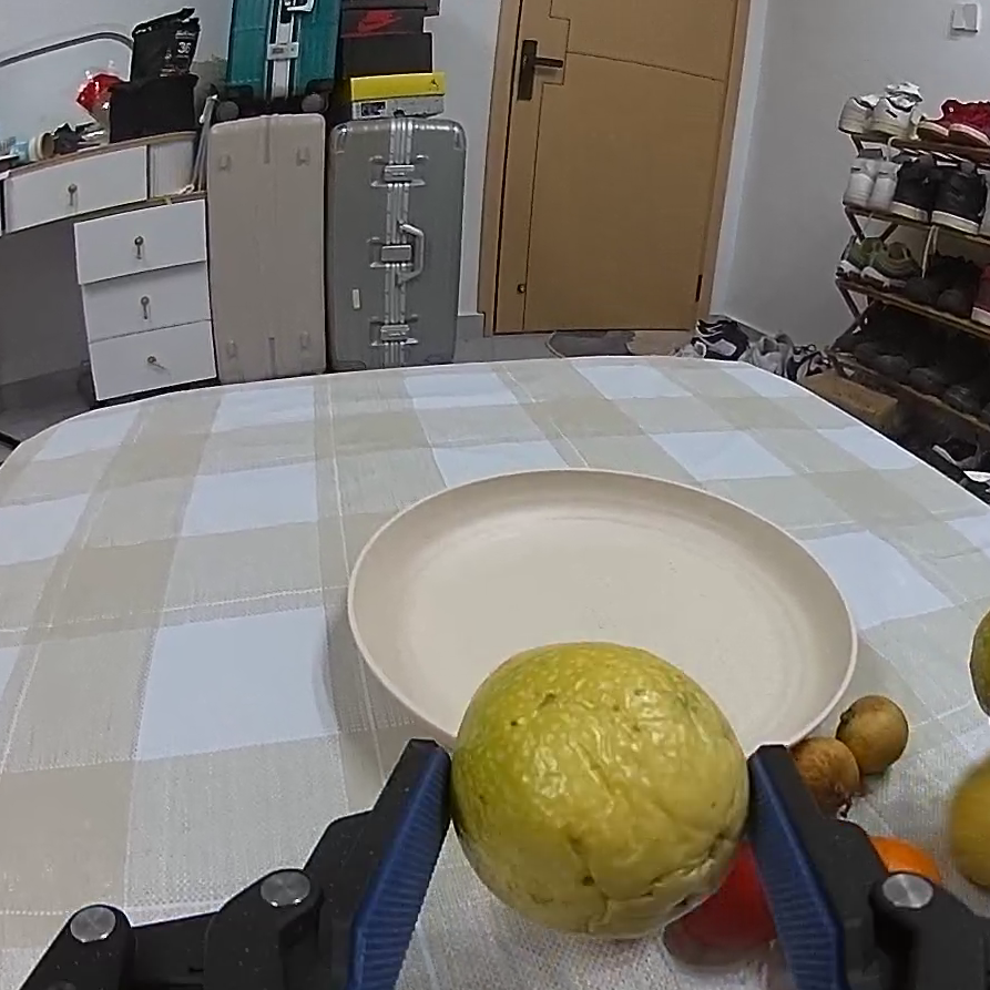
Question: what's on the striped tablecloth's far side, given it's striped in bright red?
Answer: it's not red, it's beige and white checked

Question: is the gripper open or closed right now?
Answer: closed around a fruit

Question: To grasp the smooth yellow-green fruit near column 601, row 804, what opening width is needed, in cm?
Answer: 4.9 cm

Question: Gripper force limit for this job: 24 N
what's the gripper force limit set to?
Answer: 24 N

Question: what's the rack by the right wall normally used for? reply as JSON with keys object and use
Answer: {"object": "rack", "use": "storing shoes"}

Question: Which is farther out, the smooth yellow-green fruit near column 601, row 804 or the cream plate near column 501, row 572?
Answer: the cream plate

